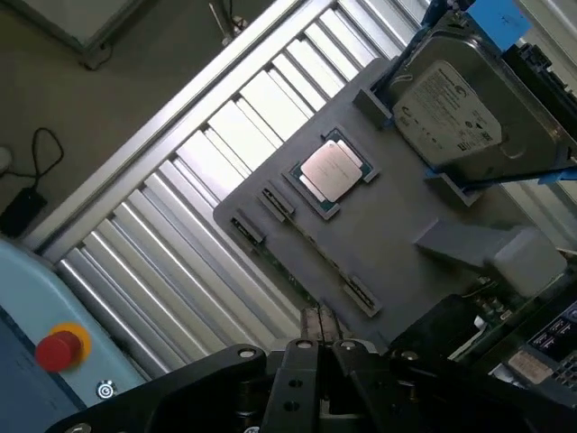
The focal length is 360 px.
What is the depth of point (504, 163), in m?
0.217
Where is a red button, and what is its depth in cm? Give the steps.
Location: (59, 349)
Edge pixels: (45, 337), (72, 364)
Size in the image = sqrt((72 - 45)^2 + (364 - 337)^2) = 38 px
Actual size ≈ 3.0 cm
Depth = focal length * actual size / size in the image = 360 * 3.0 / 38 = 28.4 cm
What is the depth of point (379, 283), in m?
0.318
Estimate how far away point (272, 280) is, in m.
0.325
